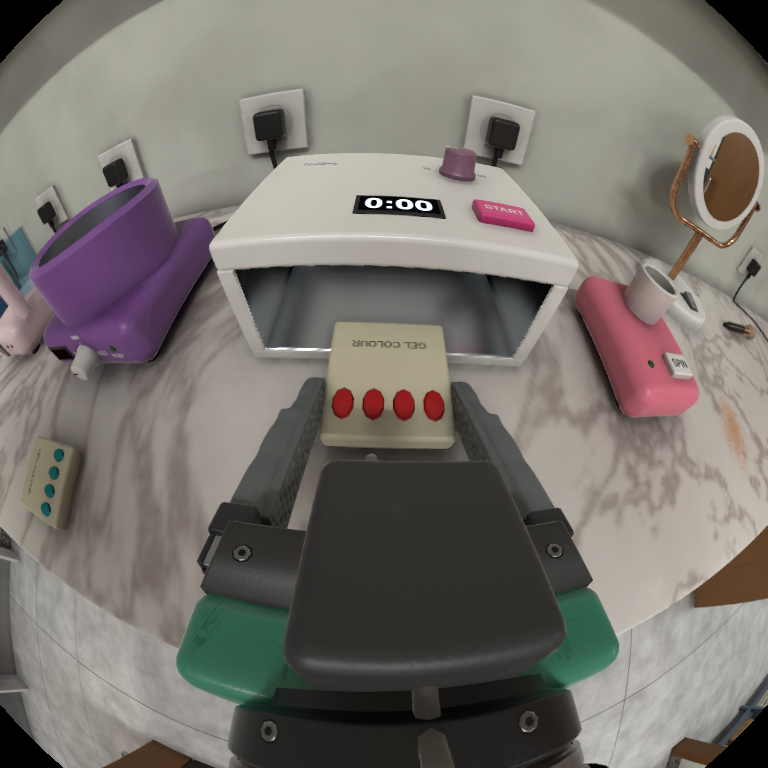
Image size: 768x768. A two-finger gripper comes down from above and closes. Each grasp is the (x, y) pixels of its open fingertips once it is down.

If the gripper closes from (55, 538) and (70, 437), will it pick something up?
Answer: Yes

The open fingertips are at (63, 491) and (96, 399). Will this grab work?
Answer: No

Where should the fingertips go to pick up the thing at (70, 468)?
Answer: [[40, 527], [66, 435]]

